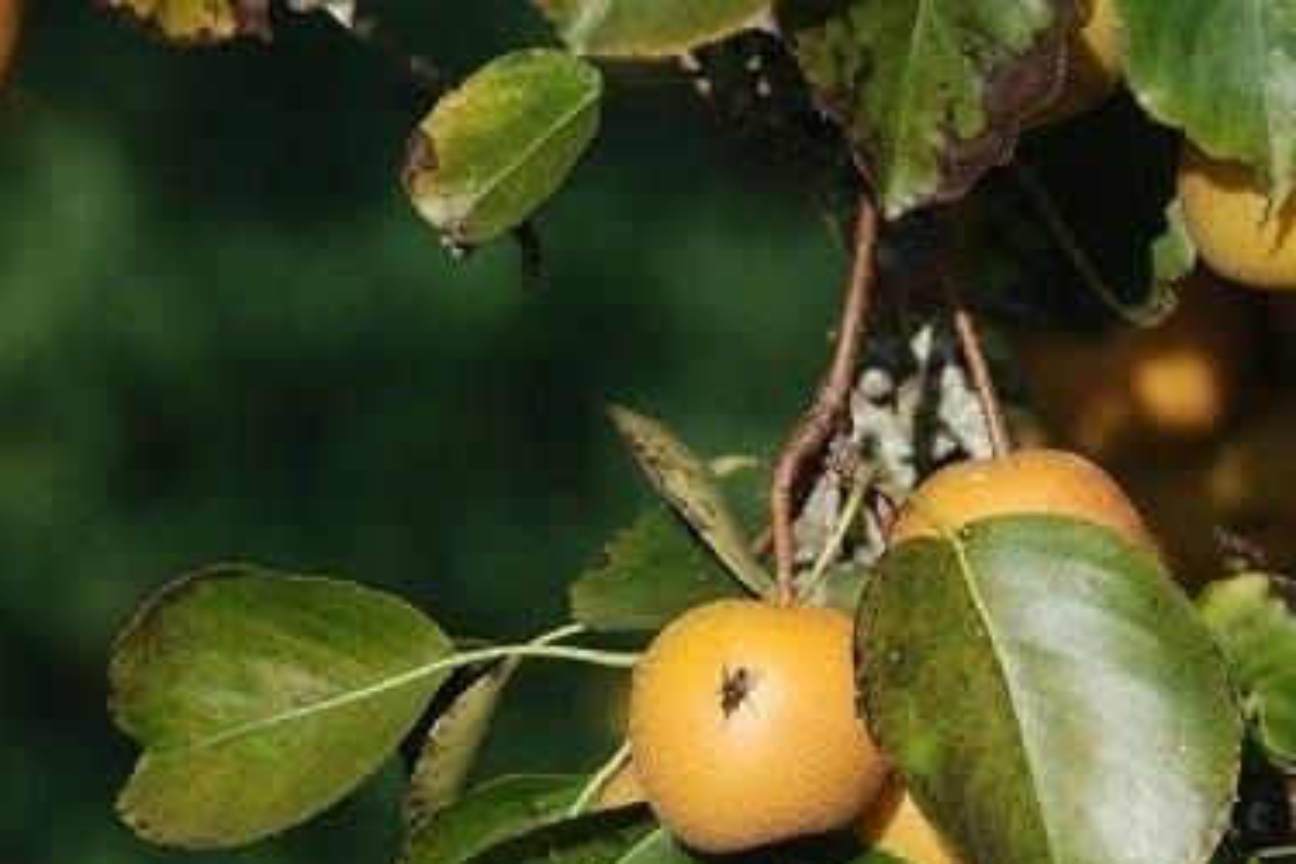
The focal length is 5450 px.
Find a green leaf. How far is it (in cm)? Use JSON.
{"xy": [1052, 720], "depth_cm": 84.4}
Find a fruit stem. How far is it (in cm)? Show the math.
Position in the image: (824, 399)
Opposite edges: (779, 599), (876, 205)
Apparent size = √((876 - 779)² + (599 - 205)²) = 406 px
Actual size ≈ 6.6 cm
Depth = focal length × actual size / apparent size = 5450 × 6.6 / 406 = 88.6 cm
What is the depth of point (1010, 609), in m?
0.848
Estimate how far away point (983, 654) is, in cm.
85.1
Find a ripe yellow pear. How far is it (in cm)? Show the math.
Position in the image: (1021, 495)
Opposite edges: (910, 495), (1128, 495)
Apparent size = 1128 - 910 = 218 px
Actual size ≈ 3.5 cm
Depth = focal length × actual size / apparent size = 5450 × 3.5 / 218 = 87.5 cm
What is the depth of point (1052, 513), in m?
0.864
